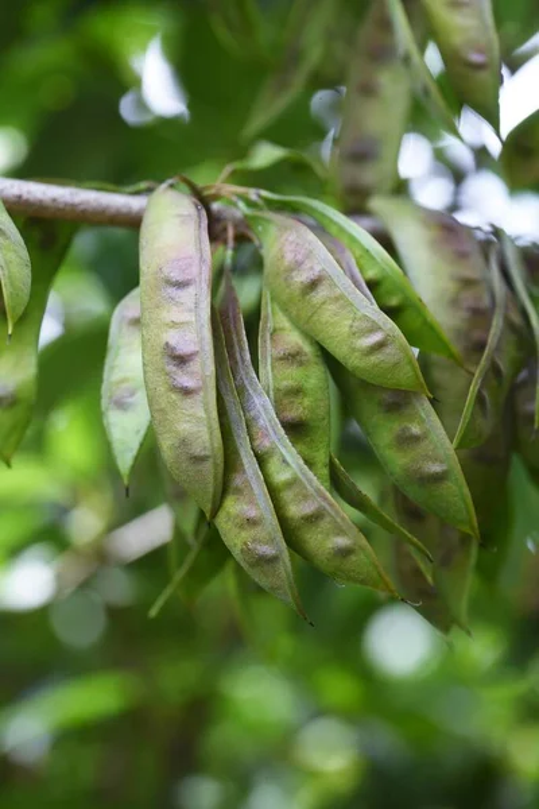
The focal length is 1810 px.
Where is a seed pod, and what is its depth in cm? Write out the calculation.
Location: (181, 343)
Endpoints: (165, 186), (208, 515)
Span in the image = sqrt((208 - 165)^2 + (515 - 186)^2) = 332 px
True span: about 7.7 cm
Depth = focal length * true span / span in the image = 1810 * 7.7 / 332 = 42.0 cm
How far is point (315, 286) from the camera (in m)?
0.441
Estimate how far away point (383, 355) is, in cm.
43.1
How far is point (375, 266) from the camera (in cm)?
46.0
